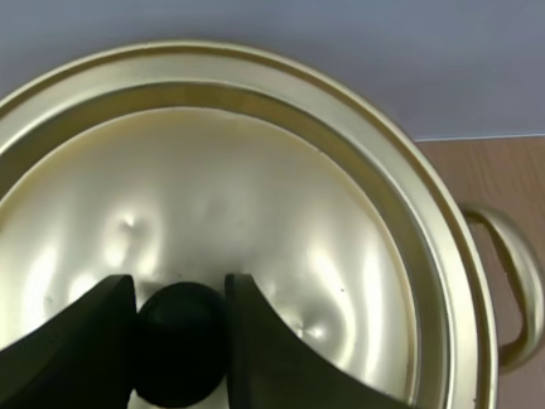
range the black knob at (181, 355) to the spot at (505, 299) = 18 centimeters.
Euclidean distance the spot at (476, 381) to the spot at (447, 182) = 13 centimeters.
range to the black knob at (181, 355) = 12 centimeters.
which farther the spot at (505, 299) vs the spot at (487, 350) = The spot at (505, 299).
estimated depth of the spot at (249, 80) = 15 centimeters.
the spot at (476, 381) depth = 15 centimeters.
